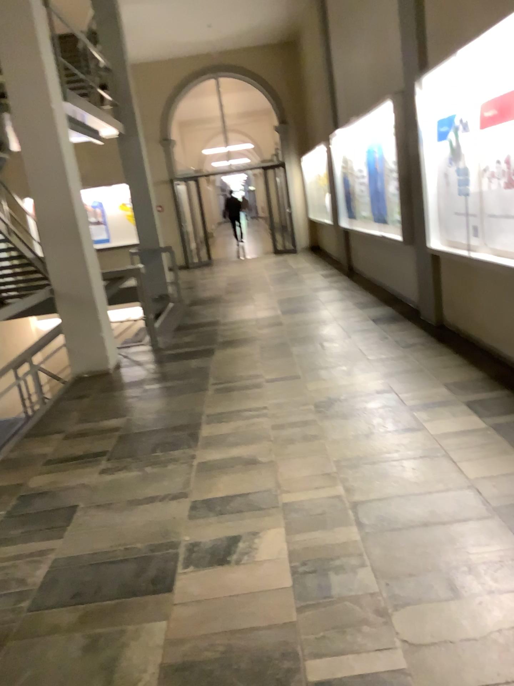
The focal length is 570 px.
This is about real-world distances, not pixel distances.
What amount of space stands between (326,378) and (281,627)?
2589mm

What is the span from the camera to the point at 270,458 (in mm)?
3184

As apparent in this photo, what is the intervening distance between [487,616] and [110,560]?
150 cm

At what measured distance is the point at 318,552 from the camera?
228 centimetres

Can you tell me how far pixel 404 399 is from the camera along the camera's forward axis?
3.73 metres

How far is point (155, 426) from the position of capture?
3.90 metres

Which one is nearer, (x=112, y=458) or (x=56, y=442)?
(x=112, y=458)

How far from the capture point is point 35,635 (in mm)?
2041

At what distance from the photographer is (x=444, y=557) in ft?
7.02

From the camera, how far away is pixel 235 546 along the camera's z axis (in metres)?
2.39

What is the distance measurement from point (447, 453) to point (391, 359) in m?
1.74

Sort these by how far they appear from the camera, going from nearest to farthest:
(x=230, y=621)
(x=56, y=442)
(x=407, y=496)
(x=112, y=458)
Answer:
(x=230, y=621), (x=407, y=496), (x=112, y=458), (x=56, y=442)

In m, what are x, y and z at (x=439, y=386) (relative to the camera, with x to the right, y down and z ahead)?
(1.24, 0.31, 3.89)

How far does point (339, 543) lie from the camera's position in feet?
7.58

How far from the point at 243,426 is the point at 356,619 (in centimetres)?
188

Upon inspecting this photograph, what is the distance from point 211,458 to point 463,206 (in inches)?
105

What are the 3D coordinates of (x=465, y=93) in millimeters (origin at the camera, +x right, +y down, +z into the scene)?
(1458, -1733, 3988)

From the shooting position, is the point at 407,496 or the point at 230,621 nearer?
the point at 230,621

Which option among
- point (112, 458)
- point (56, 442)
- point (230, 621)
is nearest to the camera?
point (230, 621)

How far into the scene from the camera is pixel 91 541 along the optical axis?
8.53ft

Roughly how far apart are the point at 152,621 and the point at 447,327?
3729 mm

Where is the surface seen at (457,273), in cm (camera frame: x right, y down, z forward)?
(164, -55, 465)
